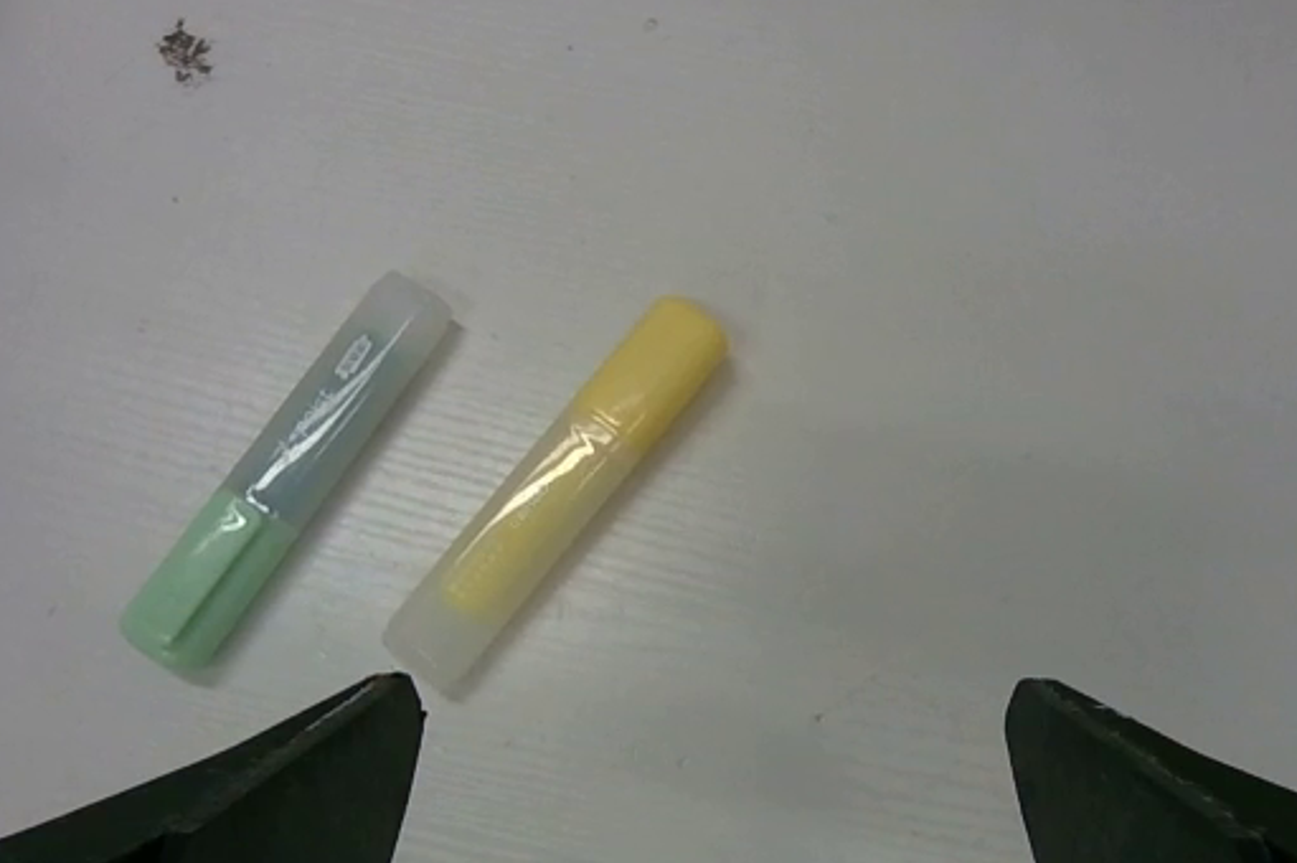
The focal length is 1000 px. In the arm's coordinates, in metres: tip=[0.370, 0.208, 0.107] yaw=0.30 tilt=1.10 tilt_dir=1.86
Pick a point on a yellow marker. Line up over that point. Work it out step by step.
Yellow marker: at (673, 349)
Spot straight below the gripper: (707, 745)
Error right in the image ≈ -0.009 m
Error up in the image ≈ 0.099 m
Image right, in the arm's axes = (cos(yaw), sin(yaw)) = (cos(0.30), sin(0.30)) = (0.955, 0.296)
Image up, in the arm's axes = (-sin(yaw), cos(yaw)) = (-0.296, 0.955)
Move = error right × image right + error up × image up = -0.009 × (0.955, 0.296) + 0.099 × (-0.296, 0.955) = (-0.038, 0.092) m
Goal = tip + move = (0.370, 0.208) + (-0.038, 0.092) = (0.332, 0.300) m
Length of the move = √((-0.038)² + 0.092²) = 0.100 m
Lined up before moving (within 0.02 m)? 0.100 ≥ 0.02, so no
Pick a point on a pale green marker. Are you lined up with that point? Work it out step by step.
Pale green marker: at (250, 524)
Spot straight below the gripper: (707, 745)
Error right in the image ≈ -0.114 m
Error up in the image ≈ 0.053 m
Image right, in the arm's axes = (cos(yaw), sin(yaw)) = (cos(0.30), sin(0.30)) = (0.955, 0.296)
Image up, in the arm's axes = (-sin(yaw), cos(yaw)) = (-0.296, 0.955)
Move = error right × image right + error up × image up = -0.114 × (0.955, 0.296) + 0.053 × (-0.296, 0.955) = (-0.125, 0.017) m
Goal = tip + move = (0.370, 0.208) + (-0.125, 0.017) = (0.245, 0.225) m
Length of the move = √((-0.125)² + 0.017²) = 0.126 m
Lined up (within 0.02 m)? 0.126 ≥ 0.02, so no
